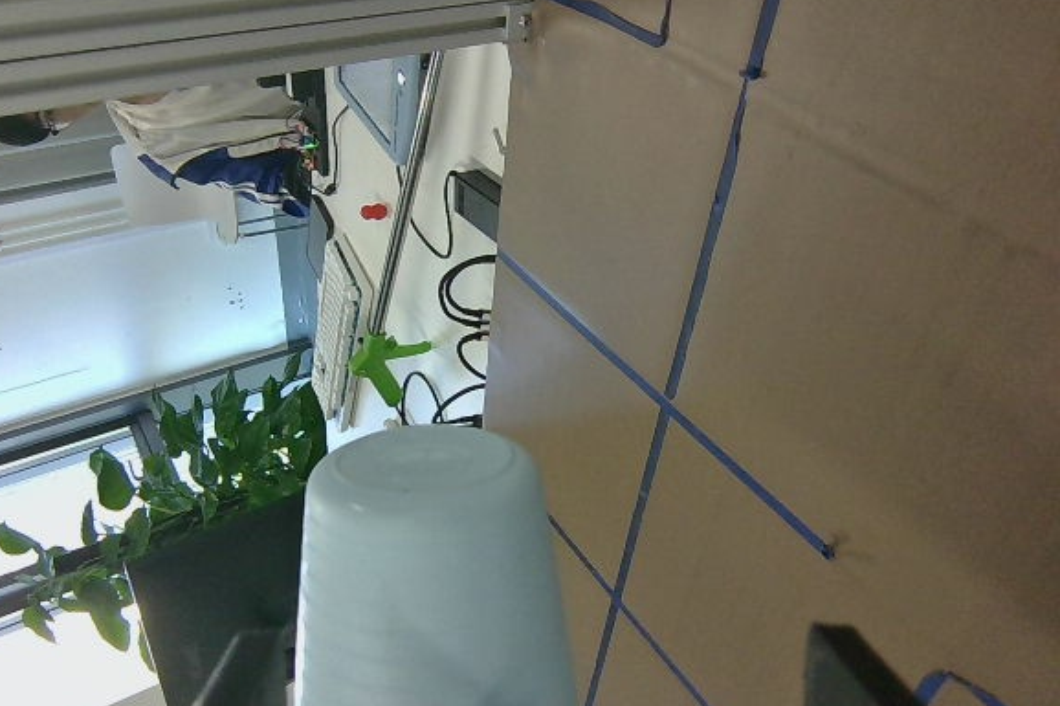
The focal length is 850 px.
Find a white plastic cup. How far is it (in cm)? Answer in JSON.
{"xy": [430, 606], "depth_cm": 19.5}
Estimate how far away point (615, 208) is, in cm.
62.2
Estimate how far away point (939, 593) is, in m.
0.472
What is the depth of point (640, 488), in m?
0.699
